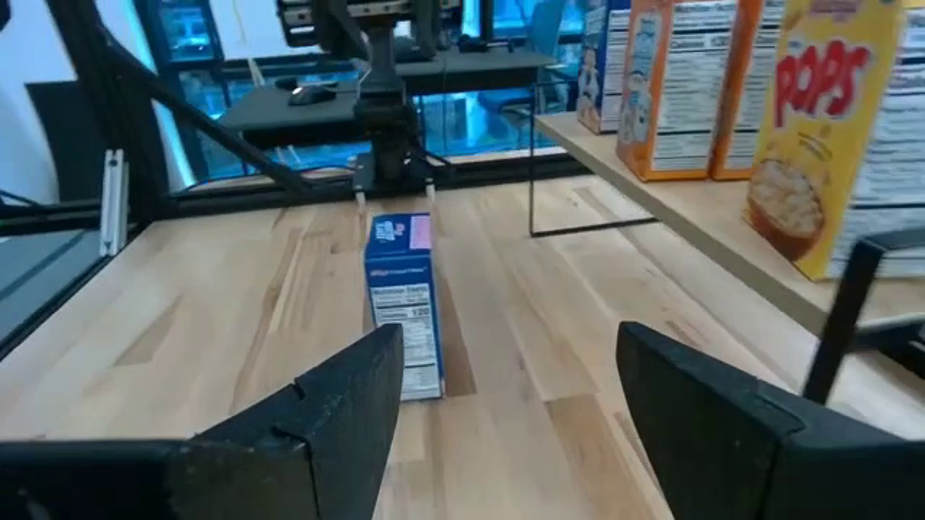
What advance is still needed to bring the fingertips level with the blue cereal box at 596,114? Approx. 13.7 in.
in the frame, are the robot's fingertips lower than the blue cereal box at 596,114 Yes.
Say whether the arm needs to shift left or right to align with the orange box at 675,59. Right.
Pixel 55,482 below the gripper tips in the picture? Yes.
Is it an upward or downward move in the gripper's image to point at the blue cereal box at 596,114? Up.
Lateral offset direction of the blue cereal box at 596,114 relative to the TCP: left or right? Right.
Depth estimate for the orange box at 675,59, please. Approx. 10.5 in.
